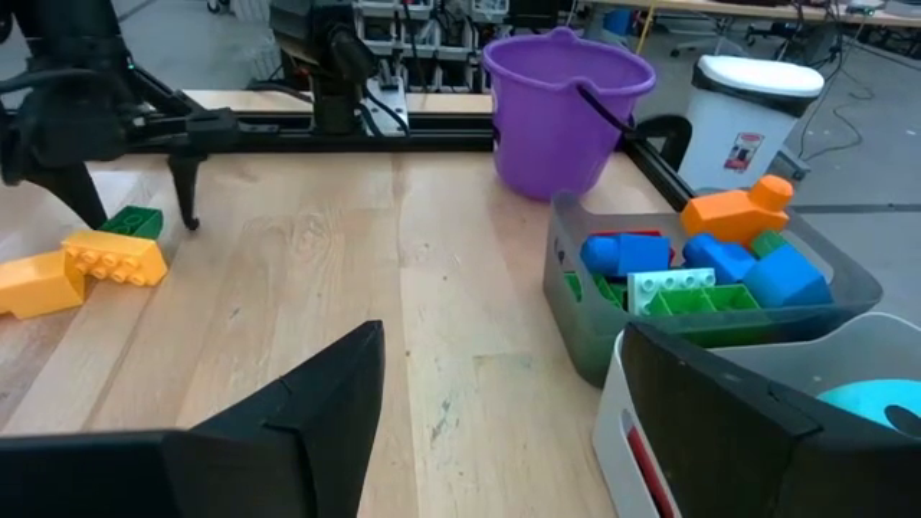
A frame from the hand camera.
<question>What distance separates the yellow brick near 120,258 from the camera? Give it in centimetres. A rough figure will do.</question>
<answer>It's roughly 34 cm from the lens.</answer>
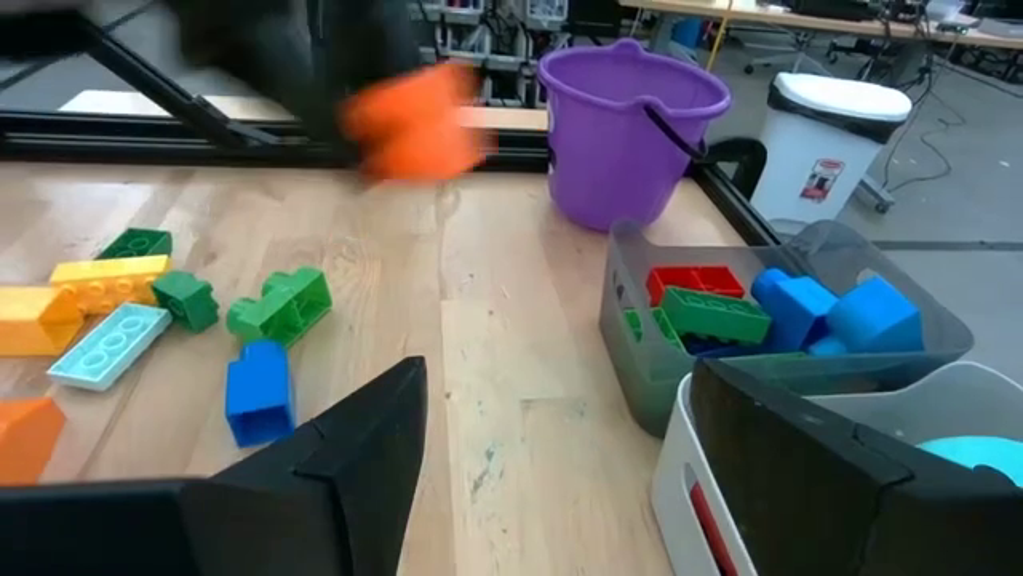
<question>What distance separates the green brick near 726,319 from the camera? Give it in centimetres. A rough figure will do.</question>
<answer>It's roughly 33 cm from the lens.</answer>
